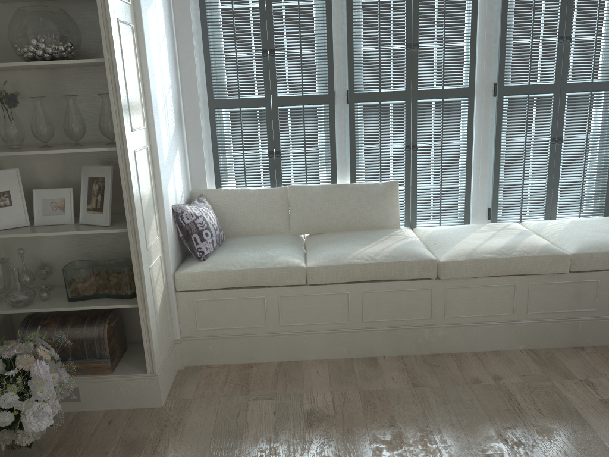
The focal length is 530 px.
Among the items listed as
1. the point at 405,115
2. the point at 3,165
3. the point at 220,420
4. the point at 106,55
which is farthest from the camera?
the point at 405,115

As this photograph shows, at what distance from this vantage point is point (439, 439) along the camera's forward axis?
8.15 feet

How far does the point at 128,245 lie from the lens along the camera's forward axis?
3012 mm

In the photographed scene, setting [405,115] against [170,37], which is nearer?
[170,37]

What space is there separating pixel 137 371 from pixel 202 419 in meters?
0.45

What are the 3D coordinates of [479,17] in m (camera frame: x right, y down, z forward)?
(1.17, -1.41, 3.53)

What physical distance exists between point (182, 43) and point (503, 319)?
2712 mm

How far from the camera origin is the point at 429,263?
3.11 meters

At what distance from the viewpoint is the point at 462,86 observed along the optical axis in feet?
11.8

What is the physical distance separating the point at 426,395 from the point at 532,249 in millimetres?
1094

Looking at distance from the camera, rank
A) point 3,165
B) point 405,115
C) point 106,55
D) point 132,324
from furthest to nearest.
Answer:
1. point 405,115
2. point 132,324
3. point 3,165
4. point 106,55

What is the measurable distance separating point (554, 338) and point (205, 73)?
2813 millimetres

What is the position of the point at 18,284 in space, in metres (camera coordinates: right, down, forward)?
(-1.50, 0.30, 2.78)

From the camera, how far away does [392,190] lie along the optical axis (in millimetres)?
3677

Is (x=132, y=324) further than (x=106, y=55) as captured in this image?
Yes

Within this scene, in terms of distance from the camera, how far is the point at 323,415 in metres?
2.70

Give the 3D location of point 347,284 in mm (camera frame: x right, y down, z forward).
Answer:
(254, 332, 3146)

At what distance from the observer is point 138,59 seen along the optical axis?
2742mm

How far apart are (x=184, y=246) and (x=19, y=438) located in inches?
58.4

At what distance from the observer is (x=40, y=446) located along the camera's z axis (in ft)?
8.14

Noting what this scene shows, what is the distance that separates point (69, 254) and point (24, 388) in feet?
2.82

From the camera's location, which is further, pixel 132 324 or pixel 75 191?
pixel 132 324

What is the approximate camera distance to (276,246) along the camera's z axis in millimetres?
3397
